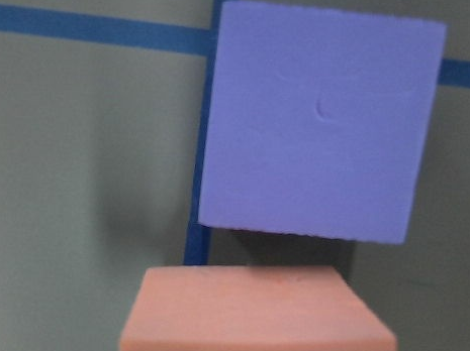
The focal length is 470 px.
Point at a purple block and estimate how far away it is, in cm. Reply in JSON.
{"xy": [323, 93], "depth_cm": 11.8}
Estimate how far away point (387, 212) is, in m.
0.122
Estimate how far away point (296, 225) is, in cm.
12.3
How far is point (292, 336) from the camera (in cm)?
10.9
